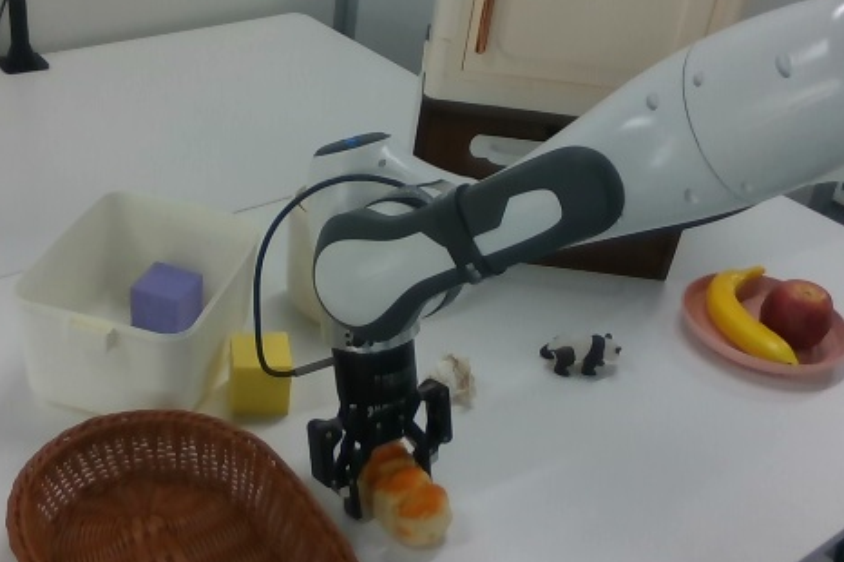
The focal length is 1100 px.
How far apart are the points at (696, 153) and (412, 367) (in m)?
0.374
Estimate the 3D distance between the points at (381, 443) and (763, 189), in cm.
44.8
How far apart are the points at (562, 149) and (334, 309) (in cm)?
21.2
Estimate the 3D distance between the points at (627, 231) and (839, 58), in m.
0.162
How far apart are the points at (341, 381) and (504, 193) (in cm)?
31.7
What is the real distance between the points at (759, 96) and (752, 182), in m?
0.056
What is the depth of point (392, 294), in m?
0.788
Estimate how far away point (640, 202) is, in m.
0.693
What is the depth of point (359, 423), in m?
0.991
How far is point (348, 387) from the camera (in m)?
0.976
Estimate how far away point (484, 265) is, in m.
0.744
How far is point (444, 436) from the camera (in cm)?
104.3
